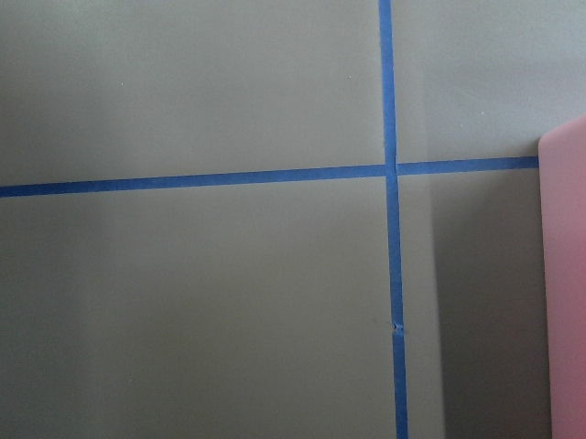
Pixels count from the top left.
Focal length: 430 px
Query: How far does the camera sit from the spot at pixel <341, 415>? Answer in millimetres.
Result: 368 millimetres
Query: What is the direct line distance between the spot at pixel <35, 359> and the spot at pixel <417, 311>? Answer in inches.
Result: 13.6 inches
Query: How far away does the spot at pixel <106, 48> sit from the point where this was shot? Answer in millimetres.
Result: 371 millimetres
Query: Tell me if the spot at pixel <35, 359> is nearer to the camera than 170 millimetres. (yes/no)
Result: no
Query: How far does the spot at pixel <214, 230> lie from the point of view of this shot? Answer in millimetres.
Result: 371 millimetres
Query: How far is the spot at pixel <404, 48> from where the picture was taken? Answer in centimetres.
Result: 35.3 centimetres
